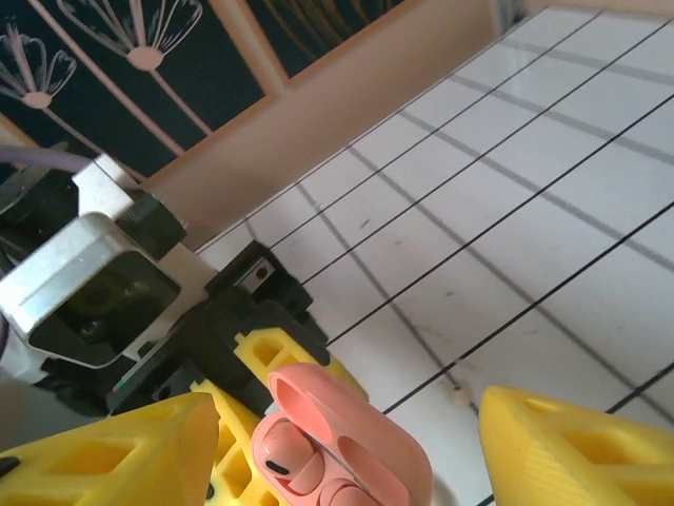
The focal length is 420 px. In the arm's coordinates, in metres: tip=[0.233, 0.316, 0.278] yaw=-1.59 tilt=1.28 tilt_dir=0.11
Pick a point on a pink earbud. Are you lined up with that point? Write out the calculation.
Pink earbud: pixel (289, 458)
Going straight down, the gripper lands at: (376, 442)
Error right in the picture ≈ -0.030 m
Error up in the picture ≈ 0.002 m
Picture right, in the arm's axes = (cos(yaw), sin(yaw)) = (cos(-1.59), sin(-1.59)) = (-0.019, -1.000)
Picture up, in the arm's axes = (-sin(yaw), cos(yaw)) = (1.000, -0.019)
Move = error right × picture right + error up × picture up = -0.030 × (-0.019, -1.000) + 0.002 × (1.000, -0.019) = (0.003, 0.030) m
Target = tip + move = (0.233, 0.316) + (0.003, 0.030) = (0.236, 0.346) m
Distance to move = √(0.003² + 0.030²) = 0.030 m
Lined up (within 0.02 m)? 0.030 ≥ 0.02, so no
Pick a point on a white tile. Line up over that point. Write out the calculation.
White tile: pixel (380, 352)
Going straight down, the gripper lands at: (376, 442)
Error right in the picture ≈ -0.069 m
Error up in the picture ≈ 0.182 m
Picture right, in the arm's axes = (cos(yaw), sin(yaw)) = (cos(-1.59), sin(-1.59)) = (-0.019, -1.000)
Picture up, in the arm's axes = (-sin(yaw), cos(yaw)) = (1.000, -0.019)
Move = error right × picture right + error up × picture up = -0.069 × (-0.019, -1.000) + 0.182 × (1.000, -0.019) = (0.183, 0.066) m
Target = tip + move = (0.233, 0.316) + (0.183, 0.066) = (0.416, 0.382) m
Distance to move = √(0.183² + 0.066²) = 0.195 m
Lined up before the move (within 0.02 m)? 0.195 ≥ 0.02, so no
